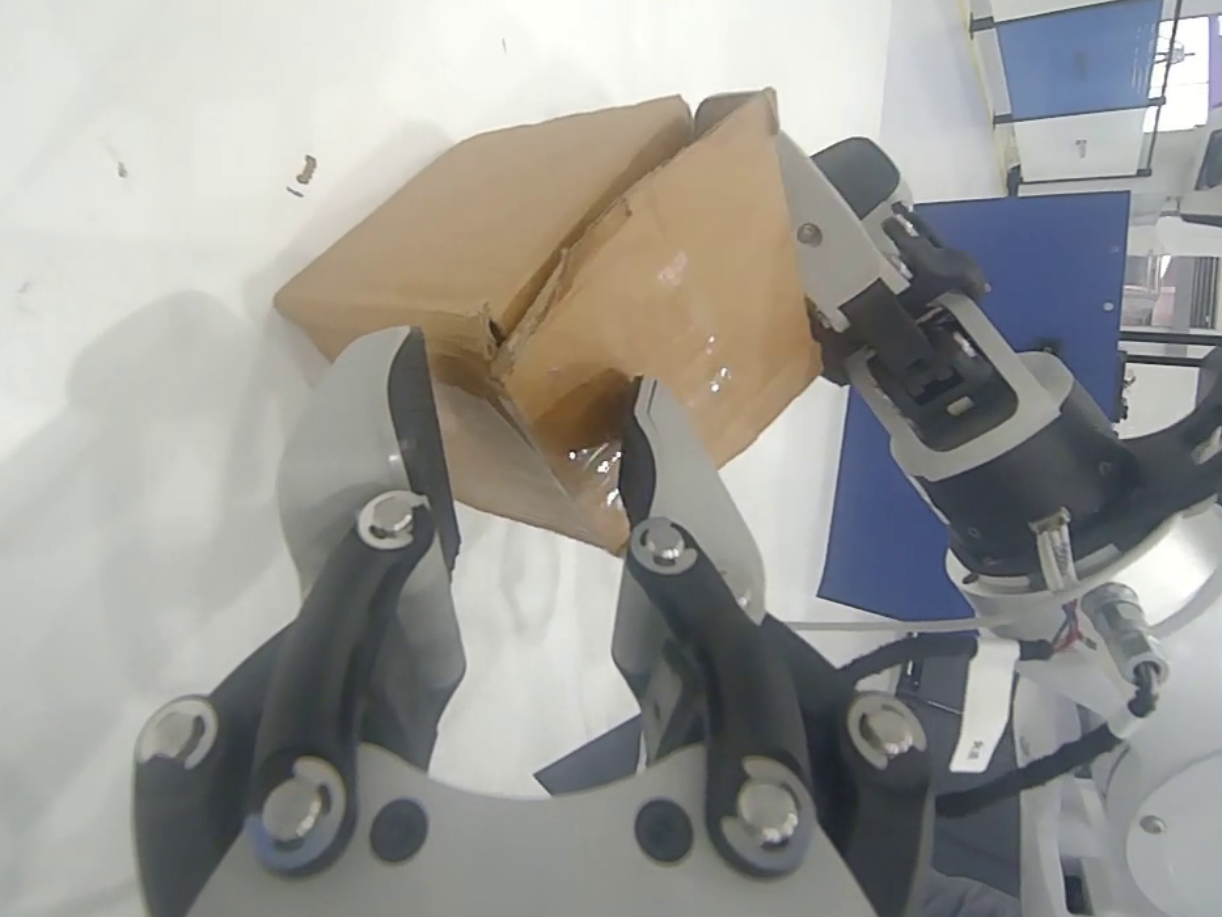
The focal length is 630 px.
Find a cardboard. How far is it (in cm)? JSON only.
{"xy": [559, 260], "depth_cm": 12.4}
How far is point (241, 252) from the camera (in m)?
0.15
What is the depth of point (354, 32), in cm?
16.9
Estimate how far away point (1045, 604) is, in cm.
16.9
